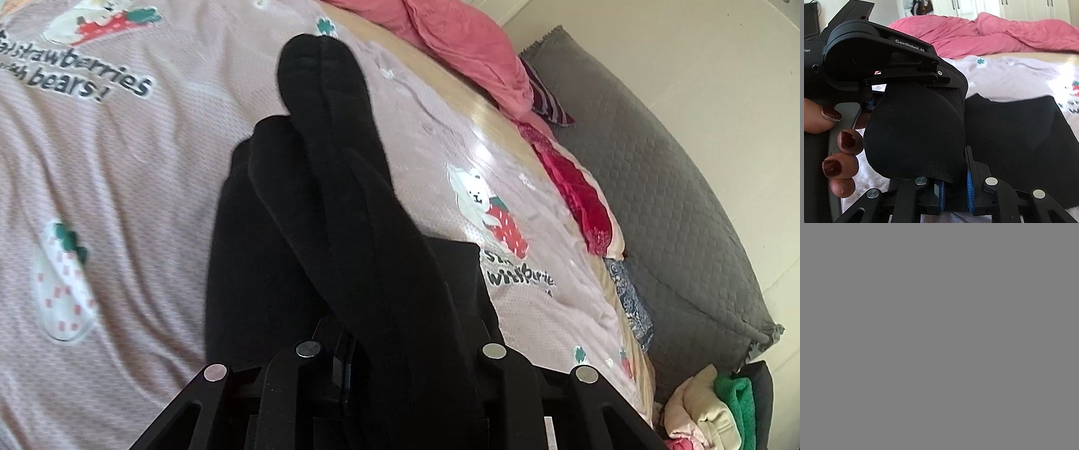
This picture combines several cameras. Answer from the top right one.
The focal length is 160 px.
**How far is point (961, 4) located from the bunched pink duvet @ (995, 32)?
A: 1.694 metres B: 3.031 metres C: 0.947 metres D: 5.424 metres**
A

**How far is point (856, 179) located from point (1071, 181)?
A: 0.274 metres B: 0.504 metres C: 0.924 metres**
A

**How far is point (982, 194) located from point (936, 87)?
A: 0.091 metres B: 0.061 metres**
A

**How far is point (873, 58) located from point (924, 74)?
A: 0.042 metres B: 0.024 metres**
A

